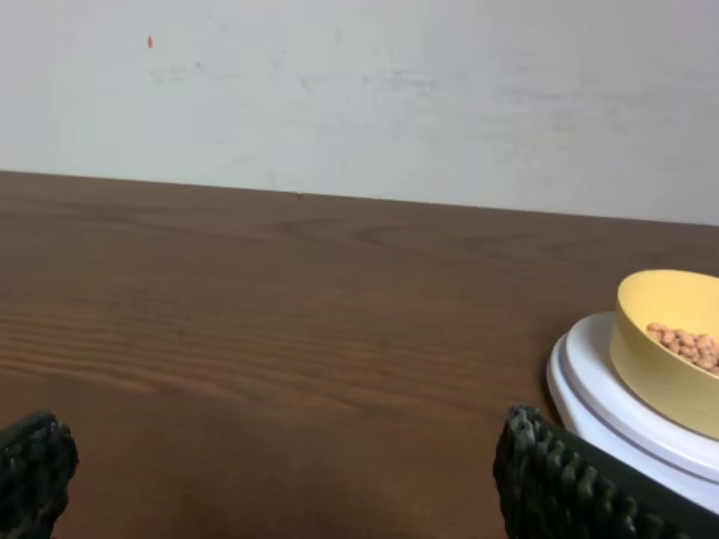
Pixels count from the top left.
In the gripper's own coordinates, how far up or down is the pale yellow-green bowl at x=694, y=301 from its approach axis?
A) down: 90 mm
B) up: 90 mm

A

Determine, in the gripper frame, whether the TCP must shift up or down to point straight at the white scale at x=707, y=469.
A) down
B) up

A

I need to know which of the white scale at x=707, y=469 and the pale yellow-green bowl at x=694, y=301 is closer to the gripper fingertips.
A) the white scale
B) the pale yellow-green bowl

A

